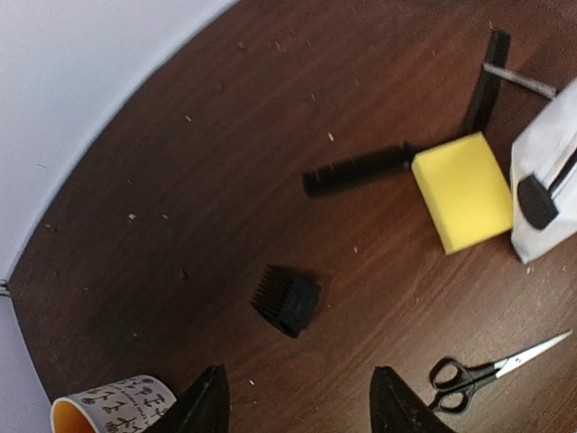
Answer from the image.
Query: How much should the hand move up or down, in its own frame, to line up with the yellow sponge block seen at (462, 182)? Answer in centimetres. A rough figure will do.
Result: Up by 3 centimetres
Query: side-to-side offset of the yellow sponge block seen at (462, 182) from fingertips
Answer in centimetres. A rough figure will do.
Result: Right by 13 centimetres
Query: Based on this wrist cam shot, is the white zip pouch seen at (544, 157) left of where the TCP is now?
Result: No
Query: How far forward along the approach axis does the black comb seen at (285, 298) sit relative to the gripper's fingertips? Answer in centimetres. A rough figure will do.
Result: 15 centimetres
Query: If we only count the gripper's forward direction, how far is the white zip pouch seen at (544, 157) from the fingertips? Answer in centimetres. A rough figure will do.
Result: 9 centimetres
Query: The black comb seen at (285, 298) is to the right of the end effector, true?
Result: No
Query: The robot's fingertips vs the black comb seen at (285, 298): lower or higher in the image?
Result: Lower
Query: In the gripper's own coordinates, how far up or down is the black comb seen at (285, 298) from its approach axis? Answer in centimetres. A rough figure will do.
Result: Down by 8 centimetres
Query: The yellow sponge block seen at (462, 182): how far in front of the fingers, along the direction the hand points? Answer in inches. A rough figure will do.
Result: 6 inches
